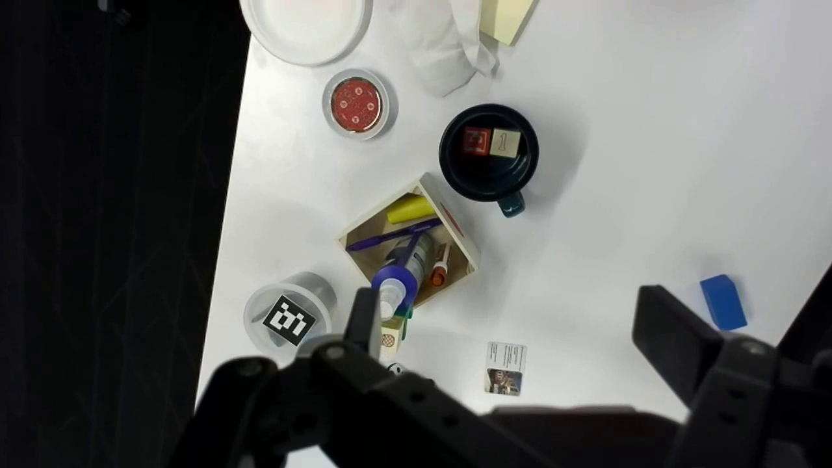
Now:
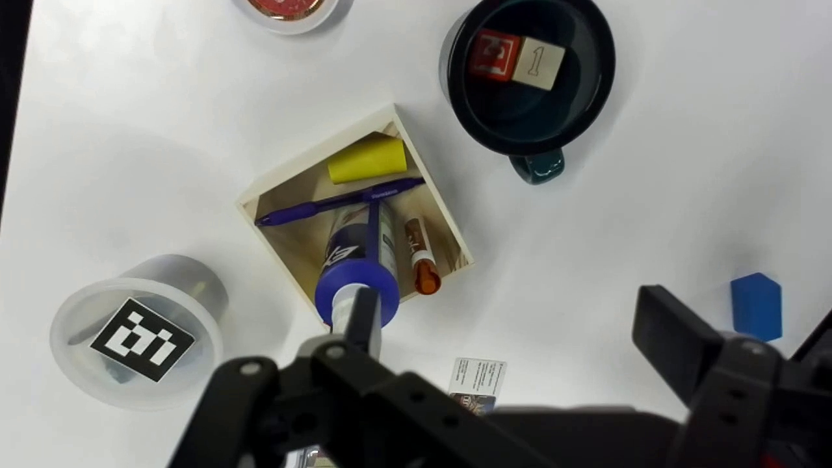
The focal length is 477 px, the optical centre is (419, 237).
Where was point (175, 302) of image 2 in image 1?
[306, 297]
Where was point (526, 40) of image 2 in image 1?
[495, 130]
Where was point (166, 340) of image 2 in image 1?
[301, 320]
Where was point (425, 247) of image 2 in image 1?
[442, 259]
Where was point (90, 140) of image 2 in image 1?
[261, 207]
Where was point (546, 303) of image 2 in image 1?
[549, 301]
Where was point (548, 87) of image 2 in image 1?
[513, 156]
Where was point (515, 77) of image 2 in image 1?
[491, 152]
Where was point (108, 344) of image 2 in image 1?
[271, 322]
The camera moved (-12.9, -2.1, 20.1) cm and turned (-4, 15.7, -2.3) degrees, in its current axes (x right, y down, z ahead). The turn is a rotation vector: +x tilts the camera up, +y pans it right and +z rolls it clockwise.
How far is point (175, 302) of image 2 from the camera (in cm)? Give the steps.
Match in image 1: (306, 297)
Lens distortion: small
With the camera's turn undone = (306, 297) rotated by (4, -15.7, 2.3) degrees = (154, 260)
Disparity in y = 260 - 302 = -42 px
Pixels from centre = 260 - 237 = 23 px
Depth = (focal length · move down - pixels from centre · move ahead) / disparity = (477 · (-2.1) - 23 · 20.1) / (-42) = (-1001.7 - 462.3) / (-42) = -1464 / (-42) = 34.9 cm
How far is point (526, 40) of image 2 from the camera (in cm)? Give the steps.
Match in image 1: (495, 130)
Lens distortion: small
With the camera's turn undone = (495, 130) rotated by (4, -15.7, 2.3) degrees = (369, 96)
Disparity in x = 369 - 526 = -157 px
Pixels from centre = 369 - 419 = -50 px
Depth = (focal length · move right - pixels from centre · move ahead) / disparity = (477 · (-12.9) - (-50) · 20.1) / (-157) = (-6153.3 - (-1005)) / (-157) = -5148.3 / (-157) = 32.8 cm
